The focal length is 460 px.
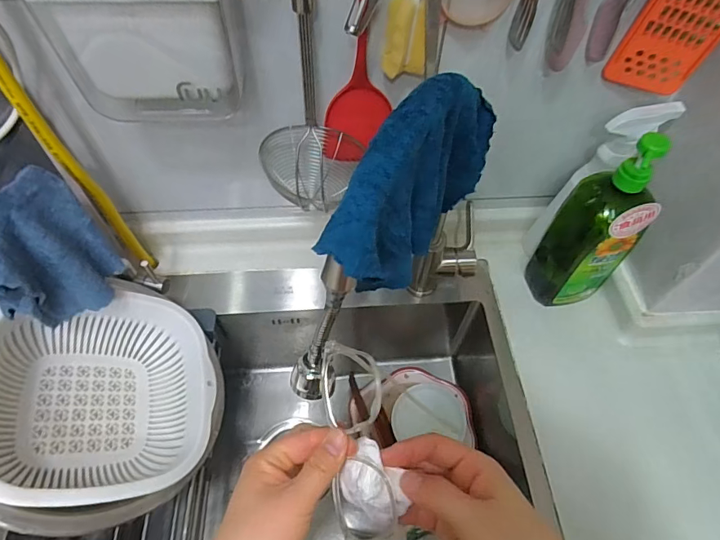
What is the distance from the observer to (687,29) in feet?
1.56

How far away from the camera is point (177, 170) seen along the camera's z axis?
0.65m

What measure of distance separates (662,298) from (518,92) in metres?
0.33

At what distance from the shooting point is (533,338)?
2.181ft

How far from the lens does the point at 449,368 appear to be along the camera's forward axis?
2.617 feet

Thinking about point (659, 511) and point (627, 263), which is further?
point (627, 263)

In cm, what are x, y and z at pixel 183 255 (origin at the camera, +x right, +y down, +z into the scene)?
(-27.3, -2.2, 70.3)

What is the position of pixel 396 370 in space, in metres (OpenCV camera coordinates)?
(0.062, 0.172, 0.776)

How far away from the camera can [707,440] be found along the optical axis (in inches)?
21.81

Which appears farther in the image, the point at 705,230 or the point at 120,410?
the point at 120,410

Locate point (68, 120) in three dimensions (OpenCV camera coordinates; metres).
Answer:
(-0.337, -0.174, 0.528)

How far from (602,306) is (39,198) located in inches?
28.36

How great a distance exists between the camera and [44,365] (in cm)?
55.6

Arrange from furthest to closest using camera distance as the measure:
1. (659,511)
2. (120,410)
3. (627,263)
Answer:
(627,263)
(120,410)
(659,511)

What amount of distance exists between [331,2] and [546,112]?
0.30 meters

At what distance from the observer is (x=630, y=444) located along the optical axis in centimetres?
55.4

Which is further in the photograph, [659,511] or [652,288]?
[652,288]

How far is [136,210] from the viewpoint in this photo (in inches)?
25.88

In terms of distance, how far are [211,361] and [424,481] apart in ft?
1.29

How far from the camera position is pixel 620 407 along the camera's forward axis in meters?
0.58

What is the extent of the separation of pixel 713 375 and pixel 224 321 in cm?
71.8

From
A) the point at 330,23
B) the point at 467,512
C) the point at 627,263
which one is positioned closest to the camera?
the point at 467,512

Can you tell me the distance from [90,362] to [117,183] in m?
0.24
